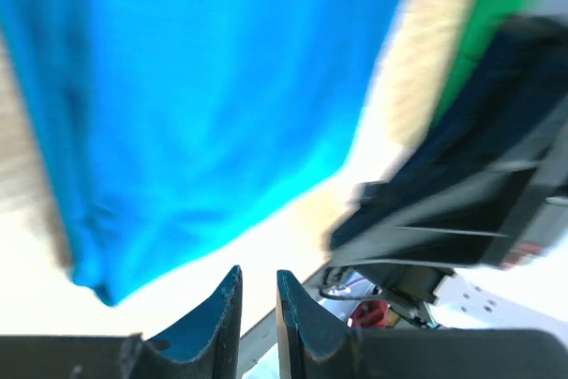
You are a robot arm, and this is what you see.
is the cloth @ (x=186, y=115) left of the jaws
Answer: Yes.
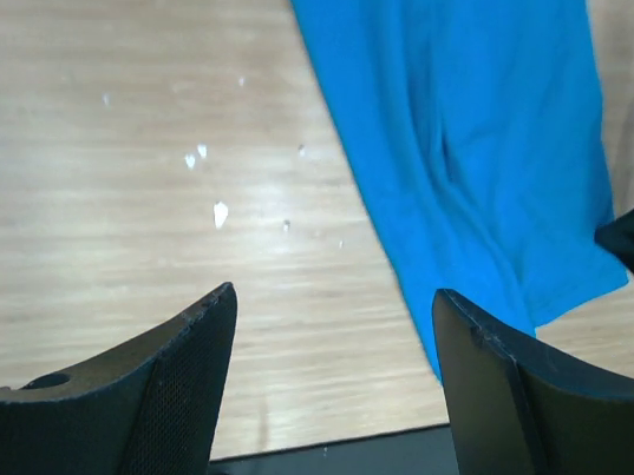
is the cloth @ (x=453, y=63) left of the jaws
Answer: No.
